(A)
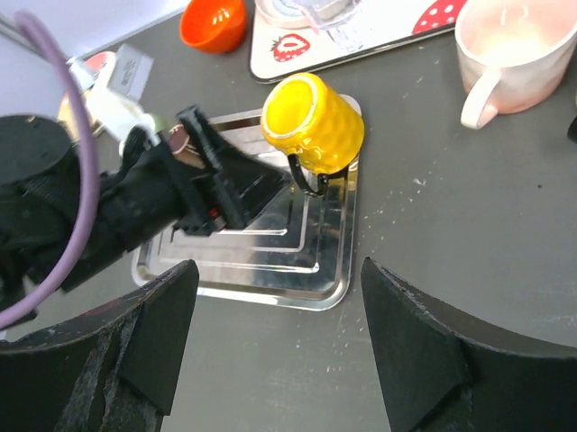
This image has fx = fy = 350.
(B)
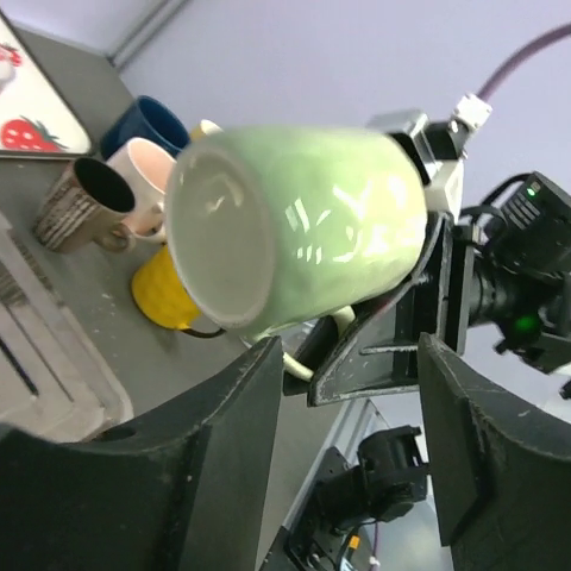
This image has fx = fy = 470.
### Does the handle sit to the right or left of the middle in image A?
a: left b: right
b

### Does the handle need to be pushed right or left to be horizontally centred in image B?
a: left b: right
b

